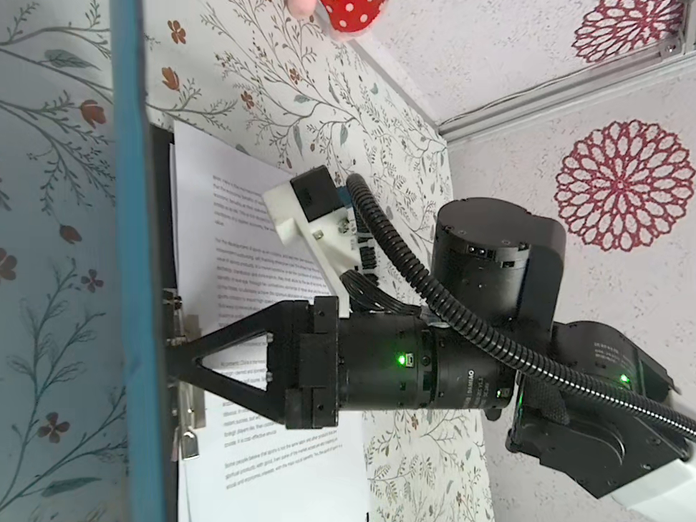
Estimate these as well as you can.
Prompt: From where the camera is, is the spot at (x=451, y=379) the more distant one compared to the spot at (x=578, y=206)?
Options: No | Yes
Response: No

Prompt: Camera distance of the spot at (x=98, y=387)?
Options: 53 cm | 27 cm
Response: 27 cm

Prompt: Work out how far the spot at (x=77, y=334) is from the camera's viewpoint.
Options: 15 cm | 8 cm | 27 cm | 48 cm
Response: 27 cm

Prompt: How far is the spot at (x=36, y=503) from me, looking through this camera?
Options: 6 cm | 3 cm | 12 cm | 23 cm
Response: 23 cm

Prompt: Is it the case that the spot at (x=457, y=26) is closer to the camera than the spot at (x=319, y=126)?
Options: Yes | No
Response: No

